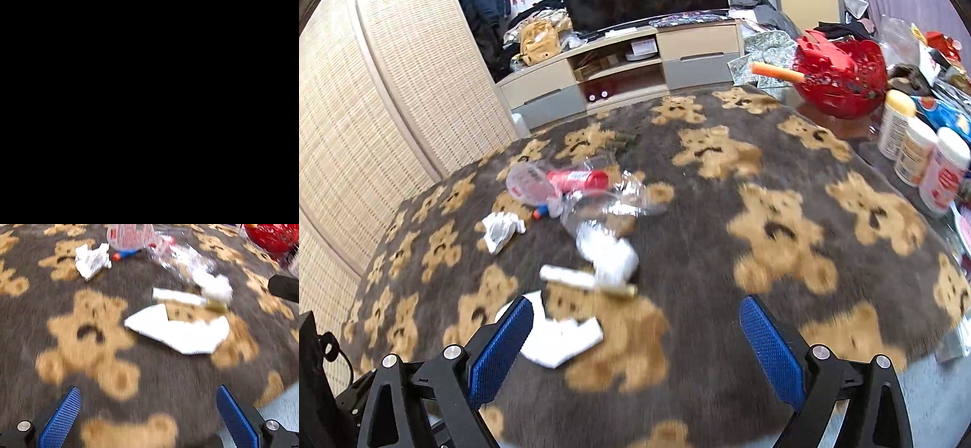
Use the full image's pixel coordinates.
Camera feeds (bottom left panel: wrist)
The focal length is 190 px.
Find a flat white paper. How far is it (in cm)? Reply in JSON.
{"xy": [180, 330], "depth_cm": 19.1}
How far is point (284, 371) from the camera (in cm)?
20.1
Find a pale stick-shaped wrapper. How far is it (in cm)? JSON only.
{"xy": [180, 296], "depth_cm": 23.4}
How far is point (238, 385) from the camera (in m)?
0.181
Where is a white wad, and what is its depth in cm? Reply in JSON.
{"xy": [215, 286], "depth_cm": 22.6}
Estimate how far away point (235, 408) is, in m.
0.086
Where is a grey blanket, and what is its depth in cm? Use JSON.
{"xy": [5, 329], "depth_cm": 17.0}
